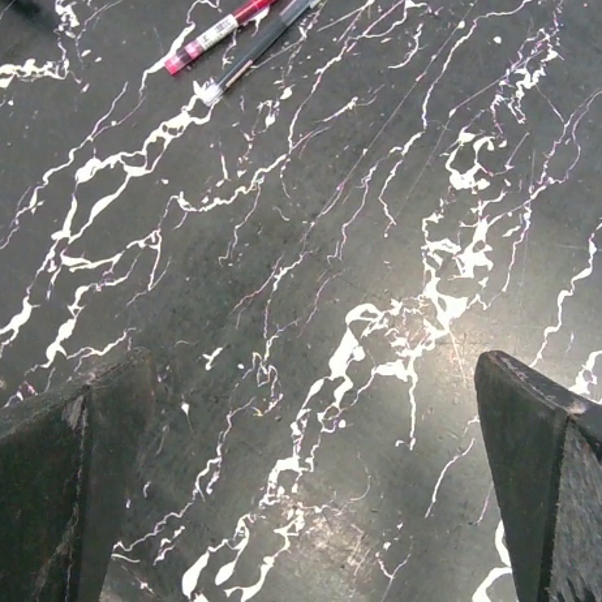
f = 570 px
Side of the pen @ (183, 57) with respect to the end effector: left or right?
left
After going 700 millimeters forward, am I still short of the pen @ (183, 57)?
no
